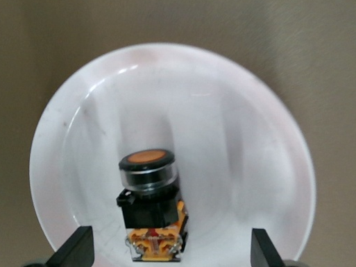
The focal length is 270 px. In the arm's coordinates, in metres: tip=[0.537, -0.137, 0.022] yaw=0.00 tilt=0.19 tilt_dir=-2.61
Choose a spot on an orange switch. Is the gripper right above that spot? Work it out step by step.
Orange switch: at (148, 206)
Spot straight below the gripper: (175, 233)
Offset right in the picture ≈ -0.016 m
Offset up in the picture ≈ 0.019 m
Picture right, in the arm's axes = (cos(yaw), sin(yaw)) = (cos(0.00), sin(0.00)) = (1.000, 0.000)
Picture up, in the arm's axes = (-sin(yaw), cos(yaw)) = (0.000, 1.000)
Move = offset right * picture right + offset up * picture up = -0.016 * (1.000, 0.000) + 0.019 * (0.000, 1.000) = (-0.016, 0.019) m
Target = tip + move = (0.537, -0.137) + (-0.016, 0.019) = (0.521, -0.118) m
Length of the move = sqrt((-0.016)^2 + 0.019^2) = 0.025 m
Lined up (within 0.02 m)? 0.025 >= 0.02, so no
